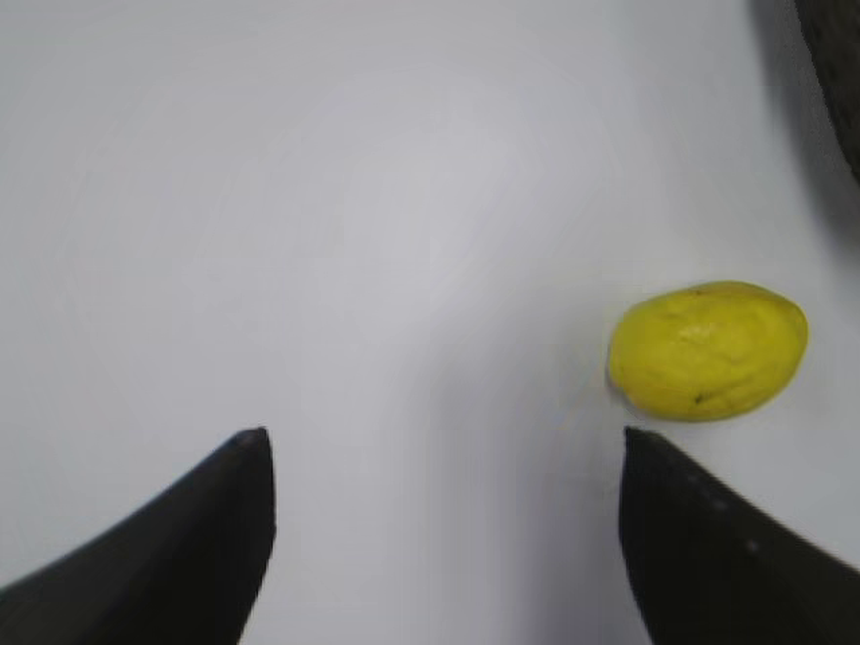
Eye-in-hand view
- What's the horizontal offset of the lemon seen at [708, 351] from the tool tip in this view? [cm]
- 11.2 cm to the right
- Depth of the lemon seen at [708, 351] from the viewer? [cm]
- 27.7 cm
